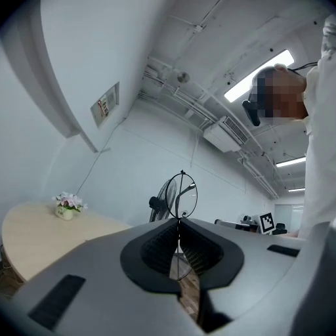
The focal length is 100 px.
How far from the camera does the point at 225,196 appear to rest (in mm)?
2573

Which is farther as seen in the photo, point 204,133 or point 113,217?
point 204,133

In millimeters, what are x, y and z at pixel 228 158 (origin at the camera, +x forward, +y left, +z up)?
(2964, -2035, 332)

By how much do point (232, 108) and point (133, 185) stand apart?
281.7cm

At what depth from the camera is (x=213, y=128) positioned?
209.7 centimetres

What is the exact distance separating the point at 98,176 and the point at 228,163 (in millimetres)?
3492

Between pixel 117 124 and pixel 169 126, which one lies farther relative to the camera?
pixel 169 126

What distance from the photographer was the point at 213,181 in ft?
8.236

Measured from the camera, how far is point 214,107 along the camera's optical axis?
209.2 centimetres

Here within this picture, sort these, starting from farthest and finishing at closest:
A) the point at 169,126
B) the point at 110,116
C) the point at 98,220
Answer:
the point at 169,126 > the point at 110,116 > the point at 98,220

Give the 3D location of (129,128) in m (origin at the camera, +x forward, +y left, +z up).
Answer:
(1.935, 0.802, 0.808)

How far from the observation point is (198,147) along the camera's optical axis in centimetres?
251.5

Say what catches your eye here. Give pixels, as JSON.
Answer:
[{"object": "small flower pot", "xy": [66, 205]}, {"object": "table", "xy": [39, 229]}]

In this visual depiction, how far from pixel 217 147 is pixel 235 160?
107.7cm

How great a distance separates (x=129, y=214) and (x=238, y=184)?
342.8cm

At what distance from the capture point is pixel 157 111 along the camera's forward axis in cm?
224.1

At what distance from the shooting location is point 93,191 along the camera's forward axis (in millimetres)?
1458

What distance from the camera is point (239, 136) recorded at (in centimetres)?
197.4
